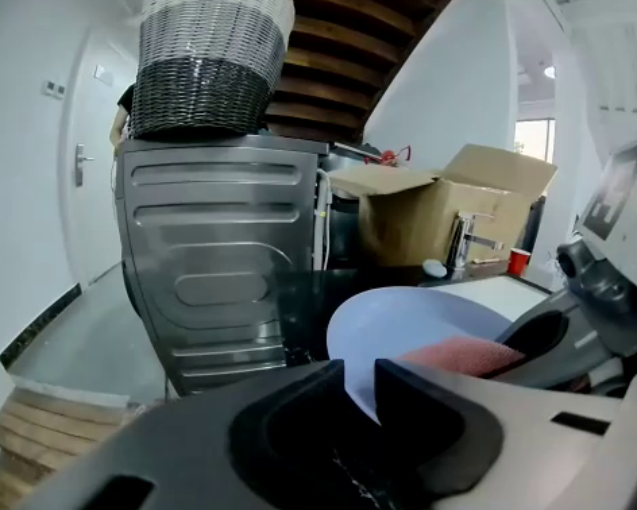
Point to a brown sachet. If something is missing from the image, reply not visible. not visible
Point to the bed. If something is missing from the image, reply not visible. not visible
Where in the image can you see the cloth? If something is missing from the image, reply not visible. (x=466, y=356)
